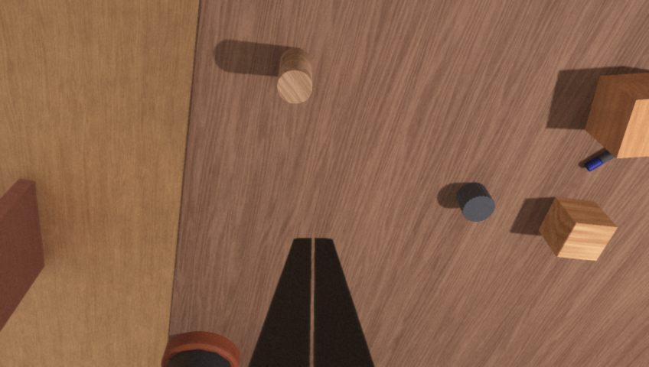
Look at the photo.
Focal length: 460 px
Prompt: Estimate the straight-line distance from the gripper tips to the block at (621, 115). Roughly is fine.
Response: roughly 0.32 meters

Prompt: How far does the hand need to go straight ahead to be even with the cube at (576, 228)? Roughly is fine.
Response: Looks like 0.21 meters.

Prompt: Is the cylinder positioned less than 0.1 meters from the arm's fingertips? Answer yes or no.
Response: no

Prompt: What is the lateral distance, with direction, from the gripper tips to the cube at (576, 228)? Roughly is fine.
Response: Roughly 0.23 meters right for the cube at (576, 228).

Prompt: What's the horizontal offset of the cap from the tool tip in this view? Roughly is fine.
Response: Maybe 0.14 meters right.

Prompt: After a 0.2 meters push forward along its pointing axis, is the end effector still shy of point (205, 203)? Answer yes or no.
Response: yes

